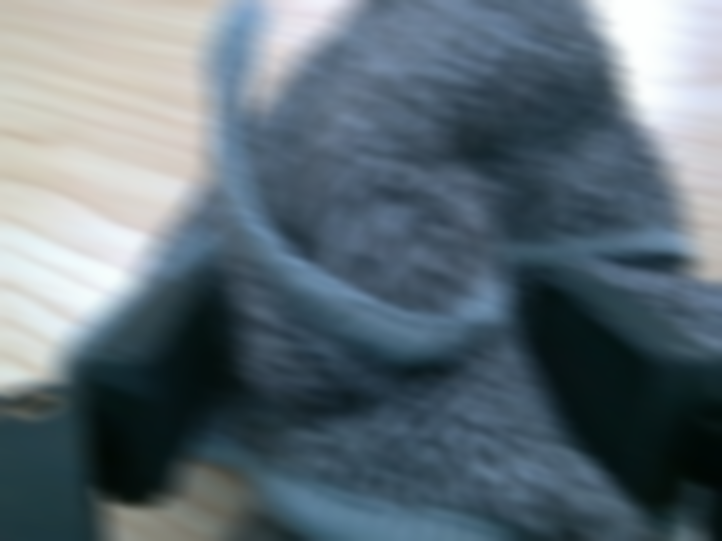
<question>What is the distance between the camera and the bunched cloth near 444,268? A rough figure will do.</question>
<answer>7 cm.</answer>
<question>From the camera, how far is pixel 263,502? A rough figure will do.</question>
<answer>6 cm.</answer>
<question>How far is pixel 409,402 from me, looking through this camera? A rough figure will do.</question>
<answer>6 cm.</answer>
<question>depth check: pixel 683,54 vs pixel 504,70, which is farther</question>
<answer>Pixel 683,54.</answer>
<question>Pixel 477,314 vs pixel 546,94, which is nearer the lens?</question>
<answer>Pixel 477,314.</answer>
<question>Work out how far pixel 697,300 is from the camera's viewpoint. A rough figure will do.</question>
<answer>9 cm.</answer>
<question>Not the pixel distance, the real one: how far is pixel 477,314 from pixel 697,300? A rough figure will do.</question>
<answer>5 cm.</answer>
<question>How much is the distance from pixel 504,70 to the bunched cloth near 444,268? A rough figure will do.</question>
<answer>4 cm.</answer>
